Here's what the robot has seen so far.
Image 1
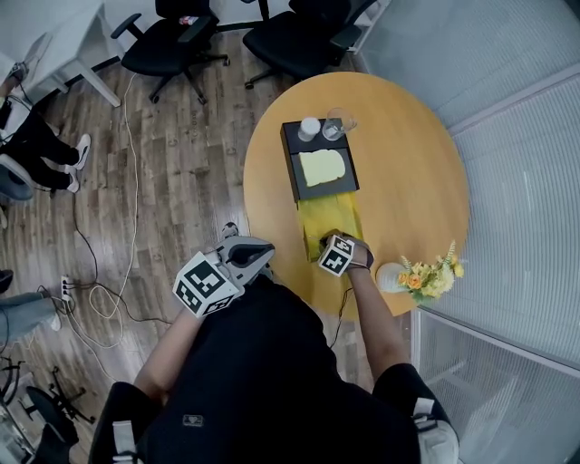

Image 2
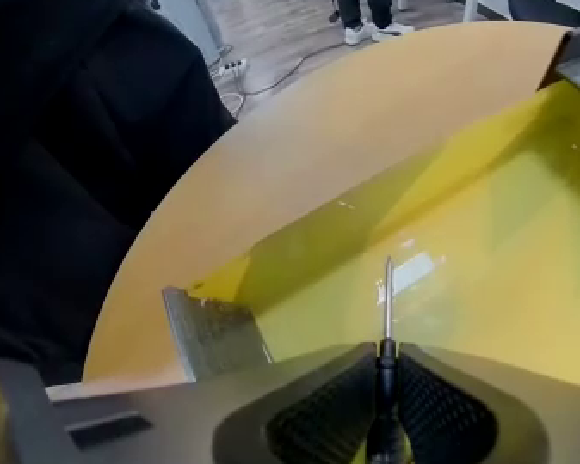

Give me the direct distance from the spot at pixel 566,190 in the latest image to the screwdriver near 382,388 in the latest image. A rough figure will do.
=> 154 millimetres
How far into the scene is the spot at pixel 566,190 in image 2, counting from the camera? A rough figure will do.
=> 92 millimetres
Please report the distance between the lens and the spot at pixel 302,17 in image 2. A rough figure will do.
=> 1727 millimetres
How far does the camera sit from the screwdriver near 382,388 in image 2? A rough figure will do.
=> 94 millimetres
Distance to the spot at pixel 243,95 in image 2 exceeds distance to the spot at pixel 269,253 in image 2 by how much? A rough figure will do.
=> 1349 millimetres
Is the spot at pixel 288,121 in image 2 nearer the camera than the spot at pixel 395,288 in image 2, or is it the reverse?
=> the spot at pixel 395,288 in image 2
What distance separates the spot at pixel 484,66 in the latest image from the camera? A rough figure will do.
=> 156 millimetres
